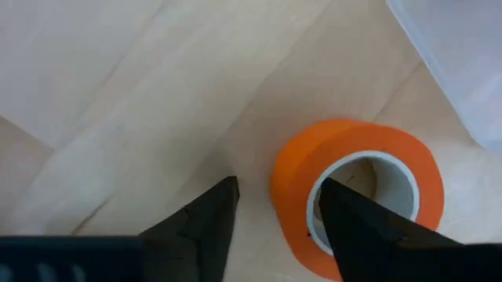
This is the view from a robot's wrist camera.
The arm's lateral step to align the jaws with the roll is 2.0 cm right.
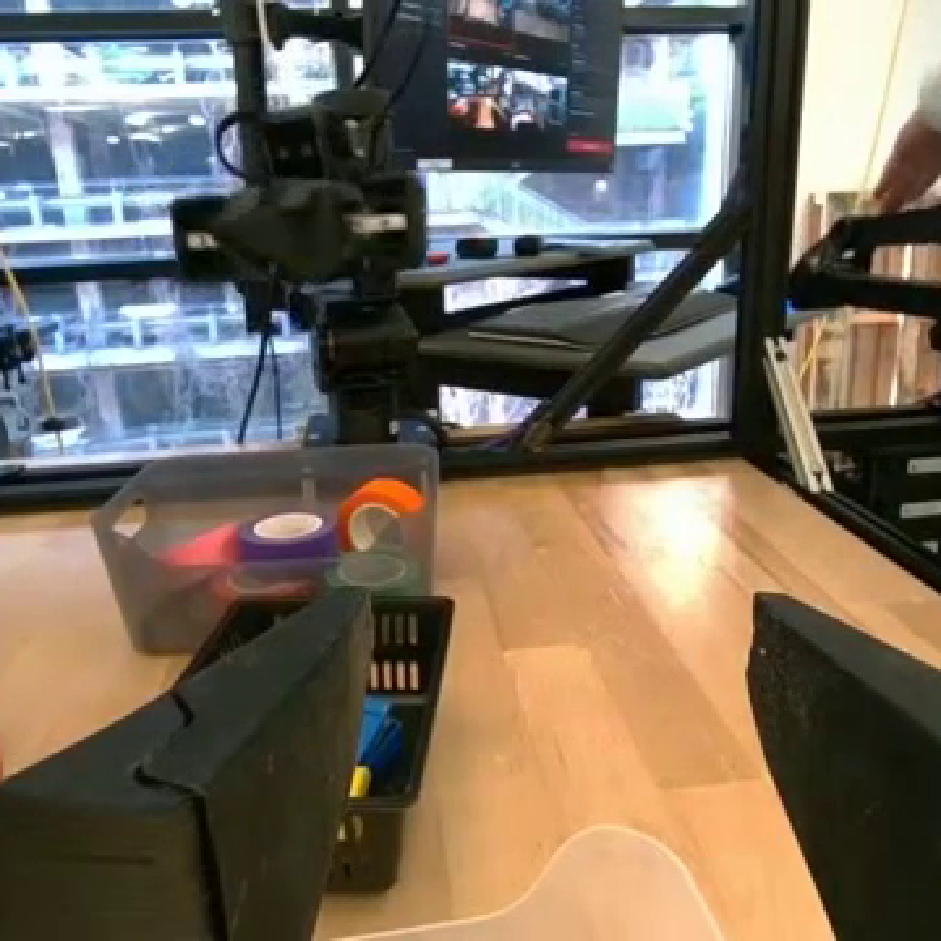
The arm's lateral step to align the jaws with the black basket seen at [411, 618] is 4.3 cm left.
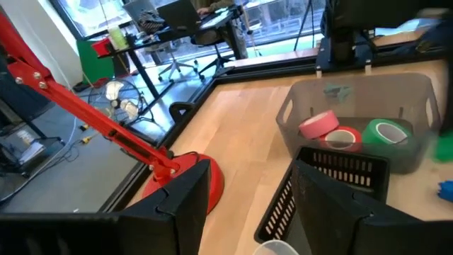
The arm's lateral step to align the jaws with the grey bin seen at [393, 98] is 26.0 cm right.
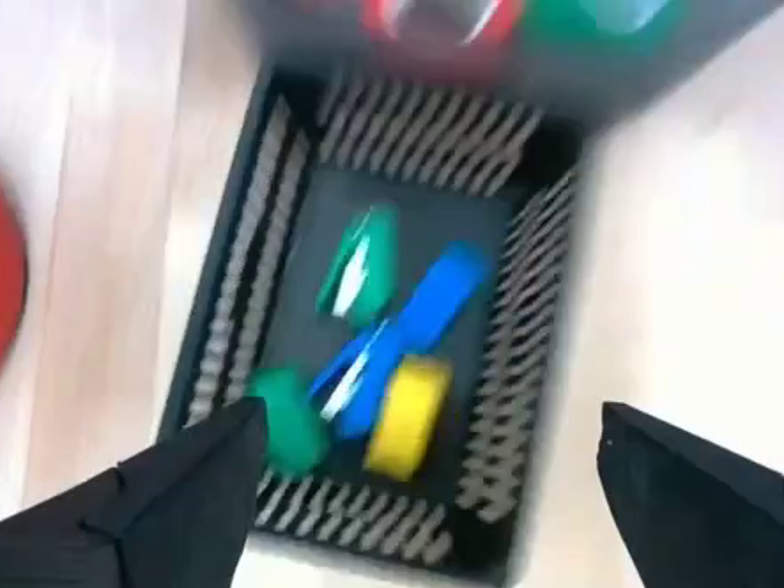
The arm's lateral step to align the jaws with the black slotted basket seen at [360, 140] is 1.6 cm left.
